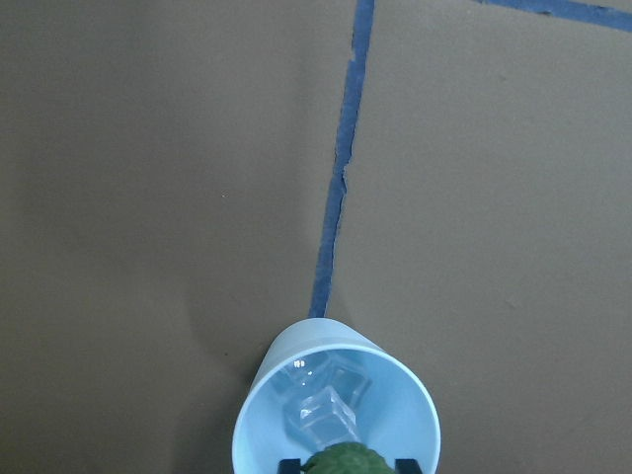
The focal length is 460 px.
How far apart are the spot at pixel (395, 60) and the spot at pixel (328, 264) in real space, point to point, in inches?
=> 4.5 inches.
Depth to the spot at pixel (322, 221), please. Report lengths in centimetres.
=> 24.6 centimetres.
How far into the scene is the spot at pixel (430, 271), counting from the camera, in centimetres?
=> 25.3 centimetres.
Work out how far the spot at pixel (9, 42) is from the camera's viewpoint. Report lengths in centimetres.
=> 22.5 centimetres.
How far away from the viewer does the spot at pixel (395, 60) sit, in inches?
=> 9.5 inches.
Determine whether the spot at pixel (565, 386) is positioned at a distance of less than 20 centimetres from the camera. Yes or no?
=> No.
